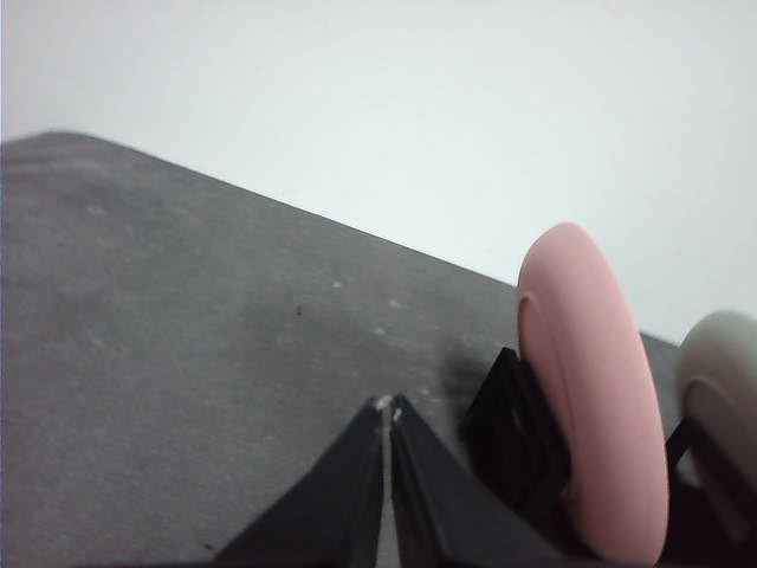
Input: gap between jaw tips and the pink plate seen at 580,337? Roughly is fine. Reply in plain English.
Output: approx 17cm
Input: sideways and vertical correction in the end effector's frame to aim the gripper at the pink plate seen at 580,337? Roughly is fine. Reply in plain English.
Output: It's 9cm to the right and 5cm down.
